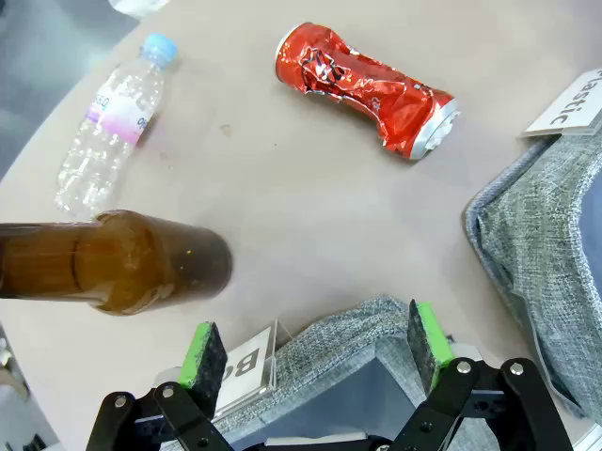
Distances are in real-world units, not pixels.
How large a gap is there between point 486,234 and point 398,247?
2.47 inches

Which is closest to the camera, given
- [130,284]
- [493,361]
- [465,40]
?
[130,284]

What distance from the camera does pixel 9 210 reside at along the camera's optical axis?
0.302 metres

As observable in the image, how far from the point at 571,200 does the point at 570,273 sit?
32mm

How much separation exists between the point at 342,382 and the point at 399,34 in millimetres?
280

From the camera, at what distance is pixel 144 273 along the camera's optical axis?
0.468 feet

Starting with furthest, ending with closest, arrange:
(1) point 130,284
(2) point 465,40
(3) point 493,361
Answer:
(2) point 465,40 > (3) point 493,361 > (1) point 130,284

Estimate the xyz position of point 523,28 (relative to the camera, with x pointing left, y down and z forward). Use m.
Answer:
(-0.208, -0.190, 0.231)

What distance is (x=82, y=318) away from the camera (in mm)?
269

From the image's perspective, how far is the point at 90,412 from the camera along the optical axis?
0.855 feet

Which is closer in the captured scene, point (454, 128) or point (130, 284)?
point (130, 284)

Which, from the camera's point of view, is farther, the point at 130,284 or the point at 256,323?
the point at 256,323

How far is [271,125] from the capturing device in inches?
10.08

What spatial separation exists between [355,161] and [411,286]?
0.323ft

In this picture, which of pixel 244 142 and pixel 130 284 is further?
pixel 244 142

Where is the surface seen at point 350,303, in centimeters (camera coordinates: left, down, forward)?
(-3.4, 5.1, 23.5)

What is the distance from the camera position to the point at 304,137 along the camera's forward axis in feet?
0.824

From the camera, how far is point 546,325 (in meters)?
0.149

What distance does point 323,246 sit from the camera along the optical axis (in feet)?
0.792

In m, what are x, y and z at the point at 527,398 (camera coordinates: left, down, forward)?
(-0.062, 0.046, 0.071)

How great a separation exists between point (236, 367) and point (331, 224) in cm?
11.8

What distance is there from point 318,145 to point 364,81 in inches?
2.45

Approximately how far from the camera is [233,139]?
26.0 cm
